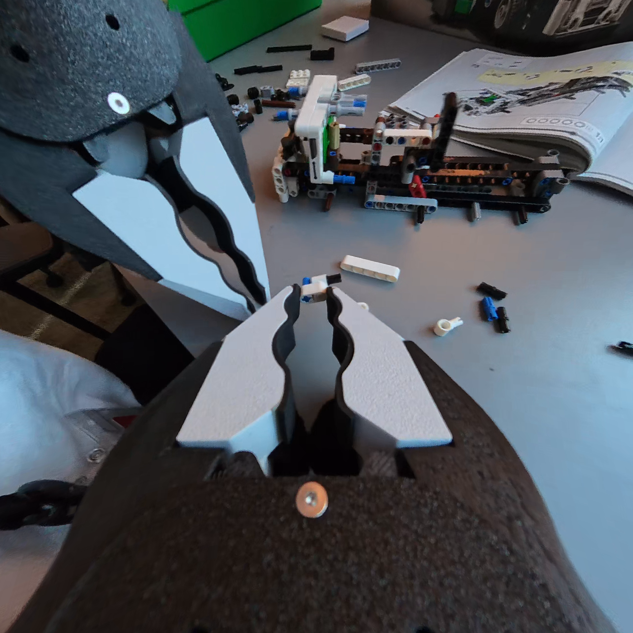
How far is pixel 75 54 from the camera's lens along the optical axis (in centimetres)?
8.3

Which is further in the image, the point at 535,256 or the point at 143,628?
the point at 535,256

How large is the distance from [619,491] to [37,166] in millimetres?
262

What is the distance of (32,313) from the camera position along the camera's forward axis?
1122 mm

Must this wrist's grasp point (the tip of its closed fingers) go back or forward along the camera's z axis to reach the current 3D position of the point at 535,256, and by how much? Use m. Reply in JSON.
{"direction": "forward", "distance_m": 0.031}

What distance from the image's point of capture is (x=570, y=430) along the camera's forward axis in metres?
0.133

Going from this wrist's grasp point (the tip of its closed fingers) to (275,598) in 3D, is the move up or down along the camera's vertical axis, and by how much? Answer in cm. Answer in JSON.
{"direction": "down", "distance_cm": 5.7}

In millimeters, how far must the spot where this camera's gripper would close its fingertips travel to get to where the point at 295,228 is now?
83

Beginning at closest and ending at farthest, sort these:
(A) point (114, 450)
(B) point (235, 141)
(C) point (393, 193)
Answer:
(A) point (114, 450)
(B) point (235, 141)
(C) point (393, 193)

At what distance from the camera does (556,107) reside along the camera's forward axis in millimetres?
224

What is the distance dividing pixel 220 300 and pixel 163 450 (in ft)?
0.297

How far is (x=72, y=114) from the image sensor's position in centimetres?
8.5

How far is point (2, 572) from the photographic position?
0.417 ft

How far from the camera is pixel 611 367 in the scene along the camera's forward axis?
0.478ft

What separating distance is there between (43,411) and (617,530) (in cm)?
30.3

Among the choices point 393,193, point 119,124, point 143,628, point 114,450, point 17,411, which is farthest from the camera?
point 393,193

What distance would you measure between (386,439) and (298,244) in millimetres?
167

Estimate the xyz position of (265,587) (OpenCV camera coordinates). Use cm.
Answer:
(-0.8, 4.1, 4.0)

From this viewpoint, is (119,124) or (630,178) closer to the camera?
(119,124)

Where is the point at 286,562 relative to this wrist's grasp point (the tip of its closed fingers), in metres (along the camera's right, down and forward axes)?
(-0.004, 0.054, -0.110)

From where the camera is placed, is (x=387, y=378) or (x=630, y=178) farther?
(x=630, y=178)

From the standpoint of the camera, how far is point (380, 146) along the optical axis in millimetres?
181

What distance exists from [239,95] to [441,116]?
280 millimetres

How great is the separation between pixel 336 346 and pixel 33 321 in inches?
60.89

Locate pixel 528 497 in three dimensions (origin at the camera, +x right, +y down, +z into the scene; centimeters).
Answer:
(4.2, 3.6, 5.3)

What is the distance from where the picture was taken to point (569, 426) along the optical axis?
0.134 metres

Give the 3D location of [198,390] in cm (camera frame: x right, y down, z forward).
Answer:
(-3.4, 2.1, 7.6)
